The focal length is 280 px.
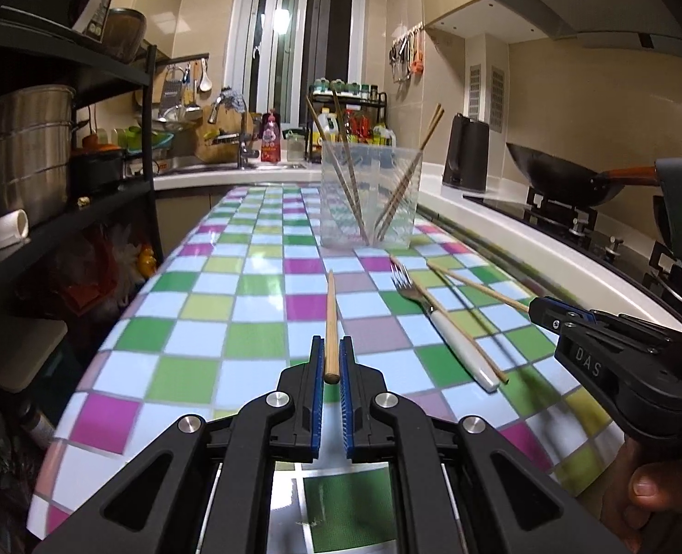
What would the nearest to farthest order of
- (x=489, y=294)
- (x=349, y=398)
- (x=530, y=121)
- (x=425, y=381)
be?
(x=349, y=398), (x=425, y=381), (x=489, y=294), (x=530, y=121)

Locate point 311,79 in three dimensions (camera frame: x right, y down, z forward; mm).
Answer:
(-159, -1126, 1327)

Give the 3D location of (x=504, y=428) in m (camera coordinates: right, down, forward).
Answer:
(0.110, 0.102, 0.148)

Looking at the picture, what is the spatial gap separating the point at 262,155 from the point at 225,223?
99.7 centimetres

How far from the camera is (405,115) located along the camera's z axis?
1.141 meters

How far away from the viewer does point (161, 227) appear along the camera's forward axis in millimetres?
886

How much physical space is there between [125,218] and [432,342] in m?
1.083

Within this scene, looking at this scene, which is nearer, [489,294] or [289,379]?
[289,379]

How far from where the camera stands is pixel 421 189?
70.5cm

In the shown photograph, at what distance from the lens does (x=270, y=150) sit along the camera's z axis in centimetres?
130.1

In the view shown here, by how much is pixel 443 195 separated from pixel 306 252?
42.5 cm

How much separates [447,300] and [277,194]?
58.6cm

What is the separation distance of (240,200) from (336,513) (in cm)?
68.6

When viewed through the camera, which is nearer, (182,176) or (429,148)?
(182,176)

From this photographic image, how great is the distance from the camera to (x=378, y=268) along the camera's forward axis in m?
0.365

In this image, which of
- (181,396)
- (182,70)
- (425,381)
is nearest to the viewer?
(181,396)

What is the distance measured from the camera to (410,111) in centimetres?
109.9

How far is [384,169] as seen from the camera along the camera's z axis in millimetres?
385

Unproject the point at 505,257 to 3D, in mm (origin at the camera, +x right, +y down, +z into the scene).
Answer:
(280, -33, 423)

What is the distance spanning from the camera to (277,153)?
4.333 feet

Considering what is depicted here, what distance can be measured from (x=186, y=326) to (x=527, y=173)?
29.18 inches

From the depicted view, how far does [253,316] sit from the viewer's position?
250mm

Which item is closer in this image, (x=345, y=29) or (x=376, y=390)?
(x=376, y=390)
